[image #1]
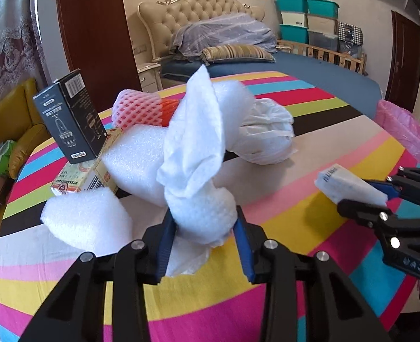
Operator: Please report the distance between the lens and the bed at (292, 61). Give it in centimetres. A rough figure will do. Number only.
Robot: 123
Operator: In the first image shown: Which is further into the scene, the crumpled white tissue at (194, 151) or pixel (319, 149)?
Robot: pixel (319, 149)
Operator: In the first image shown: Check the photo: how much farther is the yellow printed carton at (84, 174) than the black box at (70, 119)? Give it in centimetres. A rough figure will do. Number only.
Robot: 2
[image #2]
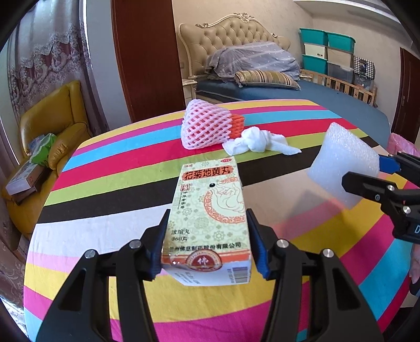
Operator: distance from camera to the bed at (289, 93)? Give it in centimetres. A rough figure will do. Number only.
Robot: 103
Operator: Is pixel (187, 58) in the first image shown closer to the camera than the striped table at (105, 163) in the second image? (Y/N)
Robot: N
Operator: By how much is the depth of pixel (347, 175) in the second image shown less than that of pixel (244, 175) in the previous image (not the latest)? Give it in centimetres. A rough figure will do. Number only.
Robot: 8
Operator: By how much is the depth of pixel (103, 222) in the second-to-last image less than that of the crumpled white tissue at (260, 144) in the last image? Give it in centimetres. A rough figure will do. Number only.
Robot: 12
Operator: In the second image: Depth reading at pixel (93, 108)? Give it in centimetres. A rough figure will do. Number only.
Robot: 119
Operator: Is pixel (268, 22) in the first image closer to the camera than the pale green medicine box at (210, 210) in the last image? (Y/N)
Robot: N
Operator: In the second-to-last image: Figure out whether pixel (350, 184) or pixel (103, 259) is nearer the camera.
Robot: pixel (103, 259)
